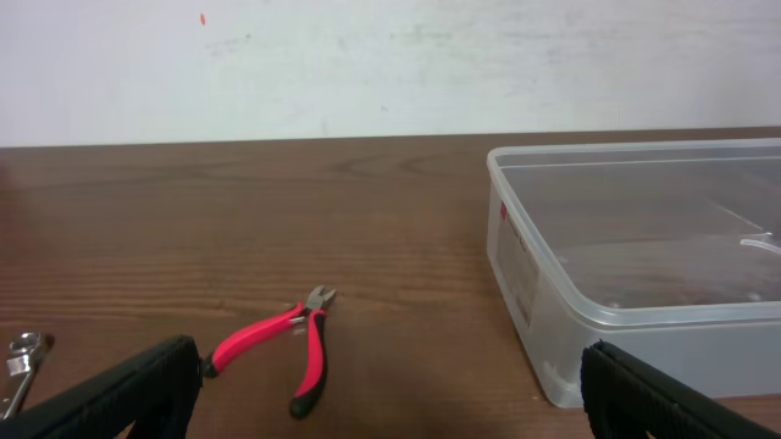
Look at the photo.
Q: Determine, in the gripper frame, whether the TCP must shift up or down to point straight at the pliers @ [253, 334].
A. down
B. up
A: A. down
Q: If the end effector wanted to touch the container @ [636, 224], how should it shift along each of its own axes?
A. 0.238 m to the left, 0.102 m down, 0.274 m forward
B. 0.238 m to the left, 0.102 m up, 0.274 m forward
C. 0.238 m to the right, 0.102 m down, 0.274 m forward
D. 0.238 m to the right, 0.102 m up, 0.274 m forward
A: C. 0.238 m to the right, 0.102 m down, 0.274 m forward
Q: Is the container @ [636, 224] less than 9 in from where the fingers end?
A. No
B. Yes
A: A. No
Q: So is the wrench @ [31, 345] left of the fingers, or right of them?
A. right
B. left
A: B. left
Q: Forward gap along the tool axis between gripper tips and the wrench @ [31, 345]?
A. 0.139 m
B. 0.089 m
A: A. 0.139 m
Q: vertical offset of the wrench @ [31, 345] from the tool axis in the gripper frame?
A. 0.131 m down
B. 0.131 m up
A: A. 0.131 m down
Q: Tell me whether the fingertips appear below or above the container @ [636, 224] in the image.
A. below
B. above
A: A. below
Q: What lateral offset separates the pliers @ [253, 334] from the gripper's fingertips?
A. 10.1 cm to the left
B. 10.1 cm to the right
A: A. 10.1 cm to the left
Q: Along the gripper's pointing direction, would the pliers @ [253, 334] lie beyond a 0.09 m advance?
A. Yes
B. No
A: A. Yes
